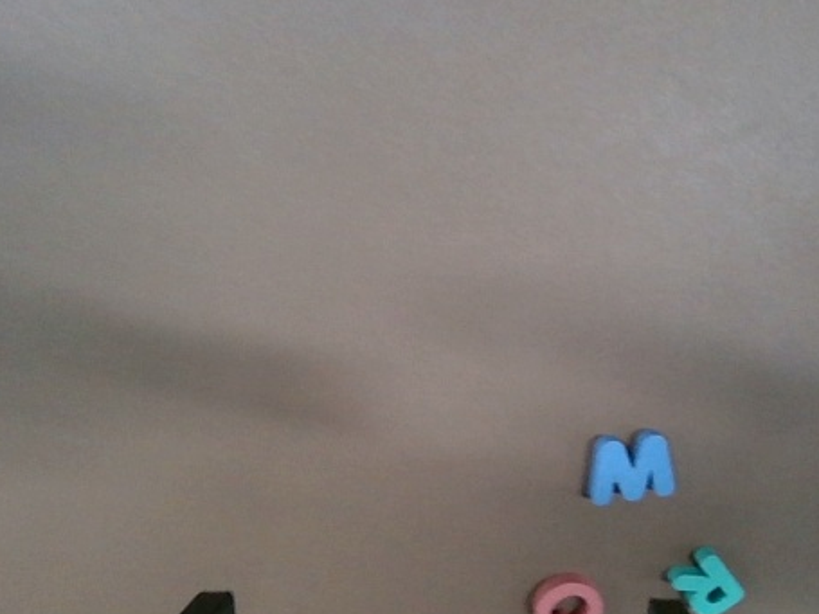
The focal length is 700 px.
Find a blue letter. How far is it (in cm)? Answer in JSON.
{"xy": [621, 472], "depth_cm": 31.1}
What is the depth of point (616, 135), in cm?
27.2
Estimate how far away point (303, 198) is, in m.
0.26
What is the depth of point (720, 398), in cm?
31.4
